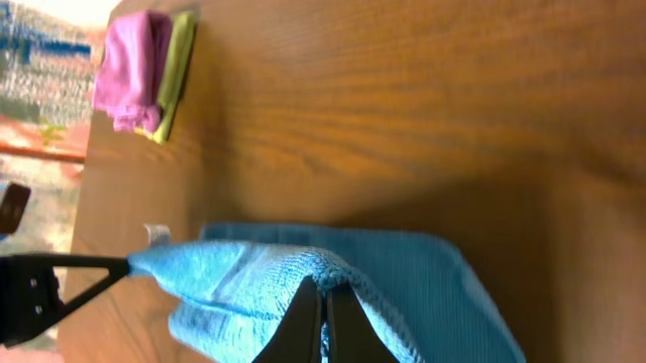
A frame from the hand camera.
**Tell me: the surface at (17, 141) or the surface at (220, 158), which is nearer the camera?**
The surface at (220, 158)

**Is the camera more than 2 meters away from the surface at (17, 163)?**
No

**What's the range from the camera to the surface at (352, 229)? [metres]**
0.219 meters

**Give me the depth of the surface at (530, 108). [metres]**
0.157 meters

**Looking at this photo, what's the depth of the surface at (432, 274)? [metres]**
0.175 meters

**What's the z-distance of the surface at (283, 83) from the camera? [metres]**
0.288 meters

**Give the 3D distance separating the surface at (432, 274) and the surface at (220, 158). [metres]**
0.249 meters

